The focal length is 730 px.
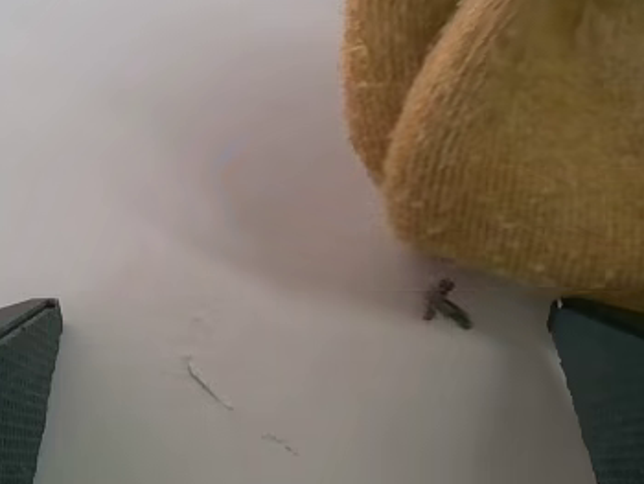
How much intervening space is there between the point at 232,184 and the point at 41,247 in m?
0.032

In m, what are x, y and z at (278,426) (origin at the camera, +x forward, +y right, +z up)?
(0.095, -0.006, -0.024)

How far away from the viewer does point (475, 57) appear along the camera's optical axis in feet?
0.276

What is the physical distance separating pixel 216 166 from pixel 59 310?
0.119 ft

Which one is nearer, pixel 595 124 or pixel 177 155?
pixel 595 124

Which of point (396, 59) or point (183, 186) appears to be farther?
point (183, 186)

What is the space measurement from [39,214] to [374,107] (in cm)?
5.4

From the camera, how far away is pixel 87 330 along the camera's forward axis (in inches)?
3.90

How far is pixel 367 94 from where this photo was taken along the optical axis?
0.313 ft

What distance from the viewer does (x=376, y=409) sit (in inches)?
3.84

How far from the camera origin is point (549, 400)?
0.101m

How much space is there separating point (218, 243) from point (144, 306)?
0.015 meters

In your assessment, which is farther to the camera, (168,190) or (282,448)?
(168,190)

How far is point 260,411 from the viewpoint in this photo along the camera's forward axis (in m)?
0.096

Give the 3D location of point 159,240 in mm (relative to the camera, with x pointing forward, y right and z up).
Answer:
(109, -25, 0)

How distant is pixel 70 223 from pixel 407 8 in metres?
0.058

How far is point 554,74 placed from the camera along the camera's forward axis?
0.090 metres

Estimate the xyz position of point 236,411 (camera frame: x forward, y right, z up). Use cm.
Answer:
(9.5, -1.1, -2.3)

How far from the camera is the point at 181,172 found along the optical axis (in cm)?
11.7

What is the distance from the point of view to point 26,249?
0.346ft

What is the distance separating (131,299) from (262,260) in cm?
2.0
